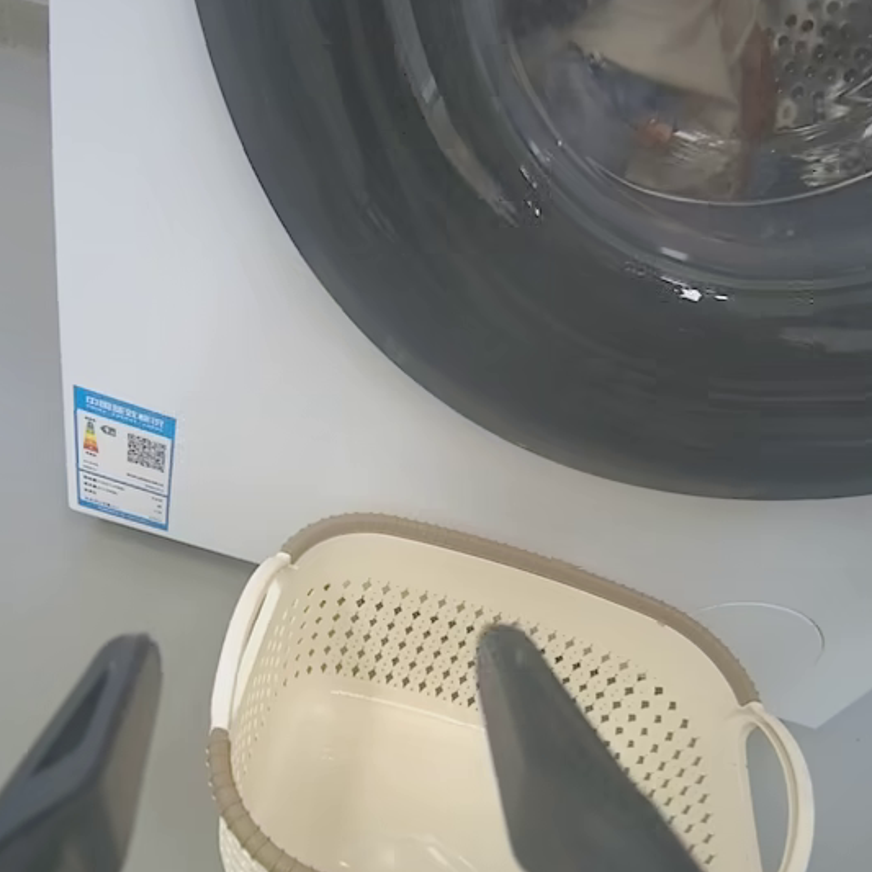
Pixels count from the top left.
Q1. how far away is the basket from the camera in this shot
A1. 0.463 m

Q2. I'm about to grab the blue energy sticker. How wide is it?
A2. 0.065 m

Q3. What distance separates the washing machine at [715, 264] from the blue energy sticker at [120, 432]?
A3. 0.341 m

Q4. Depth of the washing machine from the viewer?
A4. 0.365 m

